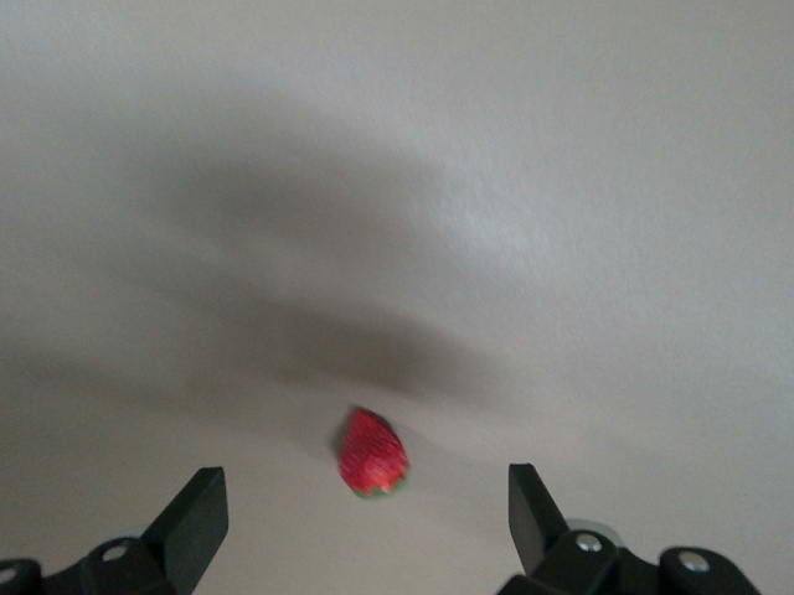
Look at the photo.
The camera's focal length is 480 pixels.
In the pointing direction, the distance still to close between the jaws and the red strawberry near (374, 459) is 3.9cm.
